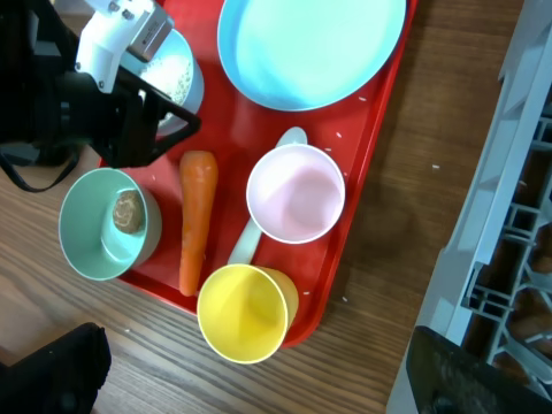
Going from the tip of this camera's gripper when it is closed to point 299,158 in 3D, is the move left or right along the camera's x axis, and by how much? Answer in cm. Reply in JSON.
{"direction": "right", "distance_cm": 2.5}

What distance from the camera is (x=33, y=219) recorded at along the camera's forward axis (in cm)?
47.4

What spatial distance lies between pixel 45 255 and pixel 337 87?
41.1 cm

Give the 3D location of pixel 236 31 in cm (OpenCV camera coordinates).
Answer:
(-4.3, -18.8, 39.6)

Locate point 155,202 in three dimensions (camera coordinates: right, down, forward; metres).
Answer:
(-0.132, -0.004, 0.402)

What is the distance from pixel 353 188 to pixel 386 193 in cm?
3.2

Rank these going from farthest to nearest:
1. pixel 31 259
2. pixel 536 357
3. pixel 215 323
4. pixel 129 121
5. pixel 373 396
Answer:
pixel 31 259
pixel 373 396
pixel 215 323
pixel 129 121
pixel 536 357

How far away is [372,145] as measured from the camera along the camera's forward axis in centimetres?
34.1

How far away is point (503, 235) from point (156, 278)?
33.4cm

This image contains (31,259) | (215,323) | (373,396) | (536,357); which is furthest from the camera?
(31,259)

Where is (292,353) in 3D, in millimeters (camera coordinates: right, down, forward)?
(16, 142, 362)

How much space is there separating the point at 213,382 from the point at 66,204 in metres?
0.248

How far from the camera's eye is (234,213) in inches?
15.28

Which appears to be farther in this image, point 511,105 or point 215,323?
point 215,323

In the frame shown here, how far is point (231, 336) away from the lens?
0.316 m

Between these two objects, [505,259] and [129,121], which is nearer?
[129,121]

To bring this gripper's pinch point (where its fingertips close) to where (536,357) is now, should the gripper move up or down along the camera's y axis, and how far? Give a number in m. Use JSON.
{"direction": "down", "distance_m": 0.062}

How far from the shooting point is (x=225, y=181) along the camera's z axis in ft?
1.293

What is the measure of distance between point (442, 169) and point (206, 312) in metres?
0.240

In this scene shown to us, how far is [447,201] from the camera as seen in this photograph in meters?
0.334

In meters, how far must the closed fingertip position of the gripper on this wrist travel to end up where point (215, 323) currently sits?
0.233

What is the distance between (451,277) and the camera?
272 mm

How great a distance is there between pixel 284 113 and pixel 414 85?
0.124m

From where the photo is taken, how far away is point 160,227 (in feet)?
1.325

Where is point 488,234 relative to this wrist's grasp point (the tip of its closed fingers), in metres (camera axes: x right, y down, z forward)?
(0.134, -0.018, 0.138)

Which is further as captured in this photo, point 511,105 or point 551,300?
point 551,300

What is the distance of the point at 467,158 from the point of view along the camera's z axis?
333mm
